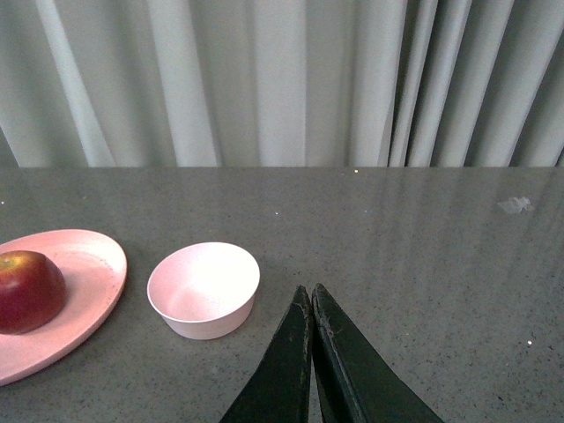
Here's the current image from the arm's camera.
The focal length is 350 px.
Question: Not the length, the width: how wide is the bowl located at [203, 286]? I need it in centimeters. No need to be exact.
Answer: 12 centimeters

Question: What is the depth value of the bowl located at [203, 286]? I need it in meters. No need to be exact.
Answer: 0.42 meters

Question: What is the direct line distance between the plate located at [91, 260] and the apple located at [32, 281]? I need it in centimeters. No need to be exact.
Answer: 11 centimeters

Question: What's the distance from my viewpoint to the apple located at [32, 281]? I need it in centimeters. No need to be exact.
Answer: 36 centimeters

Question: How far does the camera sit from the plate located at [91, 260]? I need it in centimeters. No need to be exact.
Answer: 46 centimeters

